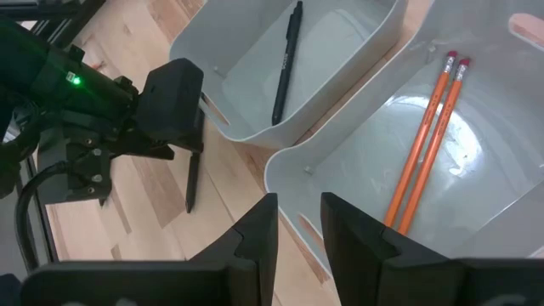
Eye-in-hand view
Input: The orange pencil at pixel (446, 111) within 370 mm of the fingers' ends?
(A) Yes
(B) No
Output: A
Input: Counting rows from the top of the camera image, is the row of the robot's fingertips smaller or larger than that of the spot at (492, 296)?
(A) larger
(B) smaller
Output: B
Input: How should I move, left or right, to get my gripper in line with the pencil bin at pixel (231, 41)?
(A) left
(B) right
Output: A
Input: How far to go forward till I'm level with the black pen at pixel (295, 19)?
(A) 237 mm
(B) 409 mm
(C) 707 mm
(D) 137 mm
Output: A
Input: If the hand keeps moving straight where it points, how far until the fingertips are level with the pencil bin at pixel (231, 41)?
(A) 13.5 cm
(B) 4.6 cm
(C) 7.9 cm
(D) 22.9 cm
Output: D
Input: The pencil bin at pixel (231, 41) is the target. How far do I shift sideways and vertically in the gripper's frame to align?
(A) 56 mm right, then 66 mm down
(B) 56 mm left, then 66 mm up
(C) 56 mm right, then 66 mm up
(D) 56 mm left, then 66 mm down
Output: B
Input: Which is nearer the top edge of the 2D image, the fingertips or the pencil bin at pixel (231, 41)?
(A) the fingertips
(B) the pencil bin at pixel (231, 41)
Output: B
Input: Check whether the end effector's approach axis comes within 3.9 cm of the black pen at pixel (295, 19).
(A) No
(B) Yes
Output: A
